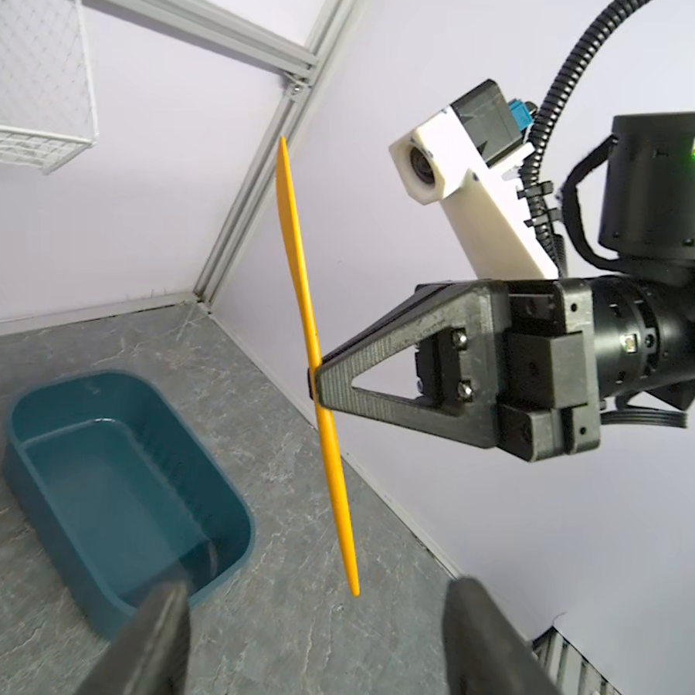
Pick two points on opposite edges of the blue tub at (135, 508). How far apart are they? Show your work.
True span: about 16.8 cm
Edge pixels: (41, 540), (200, 445)
Apparent span = sqrt((200 - 41)^2 + (540 - 445)^2) = 185 px
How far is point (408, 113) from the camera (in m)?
0.72
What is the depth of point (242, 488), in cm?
63.1
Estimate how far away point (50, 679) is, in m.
0.39
